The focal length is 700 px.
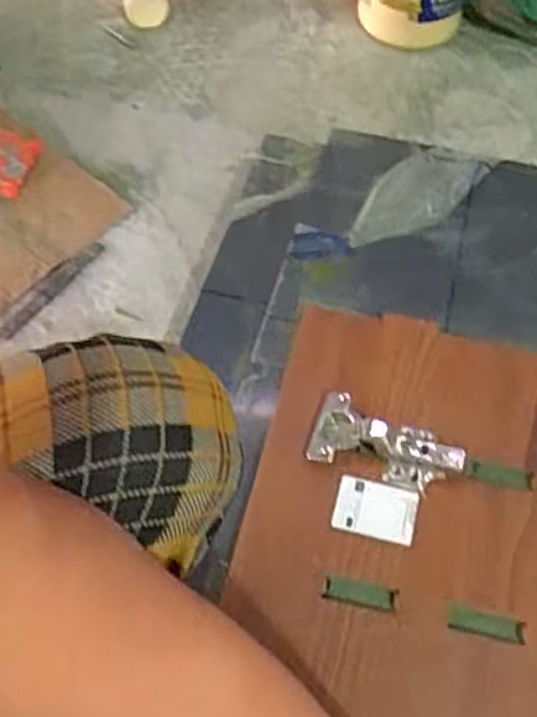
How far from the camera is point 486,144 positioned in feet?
2.81

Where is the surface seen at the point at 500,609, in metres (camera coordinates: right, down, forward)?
(0.163, 0.174, 0.489)

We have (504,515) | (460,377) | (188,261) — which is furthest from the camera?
(188,261)

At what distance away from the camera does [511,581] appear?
1.635 ft

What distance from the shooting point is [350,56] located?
947mm

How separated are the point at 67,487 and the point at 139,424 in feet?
0.12

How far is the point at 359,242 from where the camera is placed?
669mm

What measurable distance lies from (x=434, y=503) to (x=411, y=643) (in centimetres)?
9.8

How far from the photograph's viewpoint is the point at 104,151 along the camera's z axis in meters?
0.91

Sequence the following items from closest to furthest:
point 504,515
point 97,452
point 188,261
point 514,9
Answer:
1. point 97,452
2. point 504,515
3. point 188,261
4. point 514,9

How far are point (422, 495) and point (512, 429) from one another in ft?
0.30

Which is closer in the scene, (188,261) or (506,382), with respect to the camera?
(506,382)

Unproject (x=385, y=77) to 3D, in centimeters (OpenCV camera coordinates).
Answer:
(15.8, -38.1, 91.3)

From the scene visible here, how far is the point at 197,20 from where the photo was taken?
968 mm

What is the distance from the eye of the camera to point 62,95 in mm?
925

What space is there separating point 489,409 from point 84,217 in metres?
0.50

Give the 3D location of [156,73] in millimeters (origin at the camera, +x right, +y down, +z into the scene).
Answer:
(-150, -386, 941)

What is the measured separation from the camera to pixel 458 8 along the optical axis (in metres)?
0.88

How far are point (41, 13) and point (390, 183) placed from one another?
62.7 centimetres

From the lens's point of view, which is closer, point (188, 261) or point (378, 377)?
point (378, 377)

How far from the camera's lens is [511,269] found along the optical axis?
0.64 metres

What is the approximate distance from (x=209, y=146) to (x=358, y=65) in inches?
9.65
